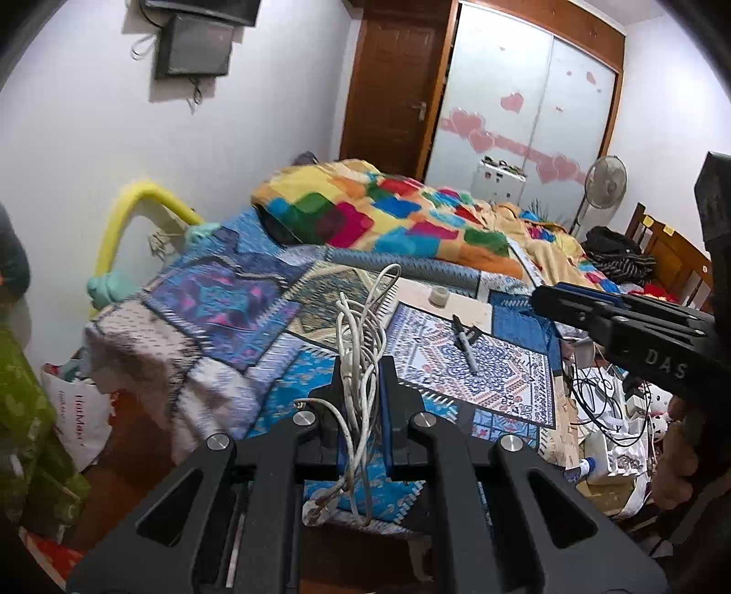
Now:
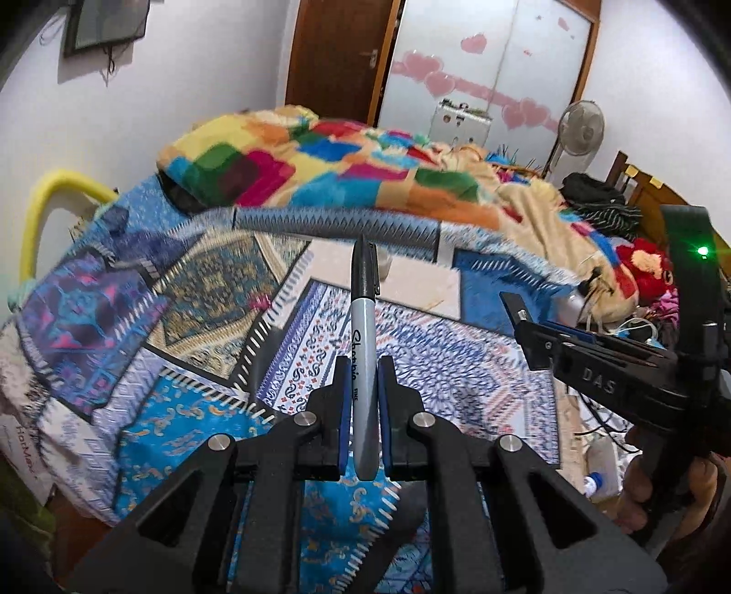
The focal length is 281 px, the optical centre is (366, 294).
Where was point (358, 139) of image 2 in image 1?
[417, 198]
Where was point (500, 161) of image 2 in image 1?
[531, 218]
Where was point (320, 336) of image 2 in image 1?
[407, 335]
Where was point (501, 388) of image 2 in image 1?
[515, 375]
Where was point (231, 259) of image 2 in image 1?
[341, 284]
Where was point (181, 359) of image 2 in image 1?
[317, 341]
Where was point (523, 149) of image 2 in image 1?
[554, 203]
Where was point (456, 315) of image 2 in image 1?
[488, 331]
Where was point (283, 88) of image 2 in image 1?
[339, 135]
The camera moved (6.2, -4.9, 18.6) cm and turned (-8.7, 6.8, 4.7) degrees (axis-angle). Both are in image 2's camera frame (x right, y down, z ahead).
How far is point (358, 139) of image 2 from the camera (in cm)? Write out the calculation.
Match in image 1: (417, 198)
Lens distortion: too large to triangulate
Estimated depth ≈ 72.7 cm
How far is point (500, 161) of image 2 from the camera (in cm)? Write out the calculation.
Match in image 1: (531, 218)
Lens distortion: too large to triangulate
Estimated depth ≈ 101.6 cm
